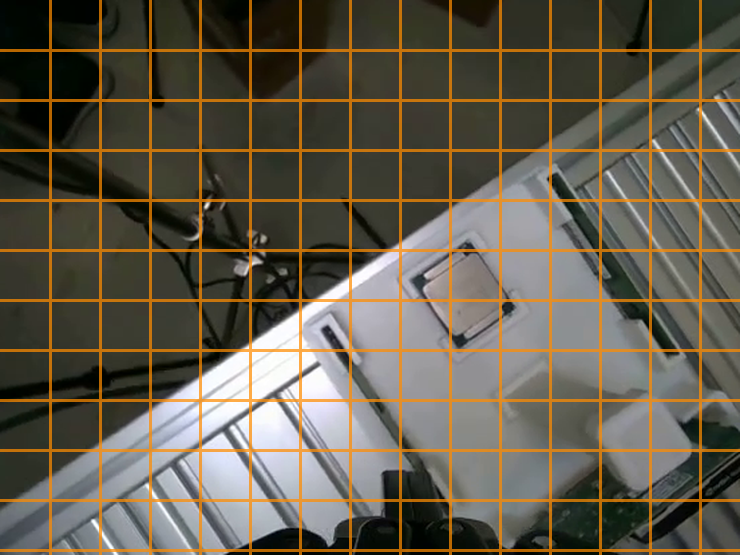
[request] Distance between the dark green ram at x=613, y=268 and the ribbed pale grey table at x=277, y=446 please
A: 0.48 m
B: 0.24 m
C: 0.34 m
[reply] B
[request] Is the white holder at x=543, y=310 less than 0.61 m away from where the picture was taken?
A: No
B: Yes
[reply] B
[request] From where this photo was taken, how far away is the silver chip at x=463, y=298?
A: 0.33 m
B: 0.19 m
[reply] A
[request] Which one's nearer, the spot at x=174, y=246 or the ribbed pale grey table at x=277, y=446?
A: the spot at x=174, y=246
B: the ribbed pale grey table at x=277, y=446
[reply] B
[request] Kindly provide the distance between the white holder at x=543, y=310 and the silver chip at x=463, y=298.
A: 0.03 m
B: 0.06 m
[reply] B
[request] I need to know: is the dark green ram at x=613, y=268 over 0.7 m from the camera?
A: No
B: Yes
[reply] A
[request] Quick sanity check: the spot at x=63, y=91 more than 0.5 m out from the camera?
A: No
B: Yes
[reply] B
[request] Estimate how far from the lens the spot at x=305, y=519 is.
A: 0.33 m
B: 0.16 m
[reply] A
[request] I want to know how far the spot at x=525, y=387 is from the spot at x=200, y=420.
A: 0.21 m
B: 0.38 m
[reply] A
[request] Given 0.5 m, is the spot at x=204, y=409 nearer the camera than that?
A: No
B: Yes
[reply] B
